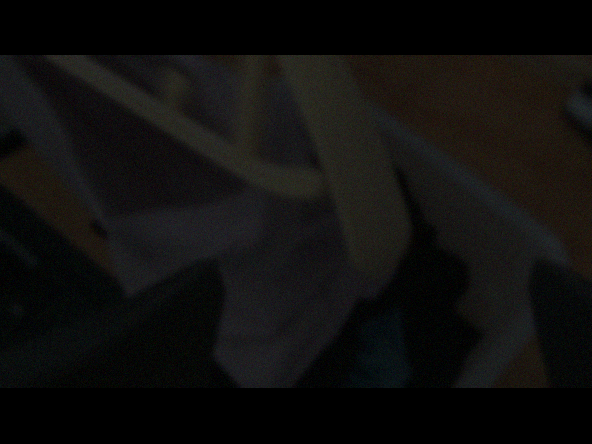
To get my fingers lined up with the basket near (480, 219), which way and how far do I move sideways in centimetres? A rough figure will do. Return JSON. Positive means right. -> {"right_cm": 9}
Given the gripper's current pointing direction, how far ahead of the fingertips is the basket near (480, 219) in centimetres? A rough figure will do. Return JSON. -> {"value_cm": 22}
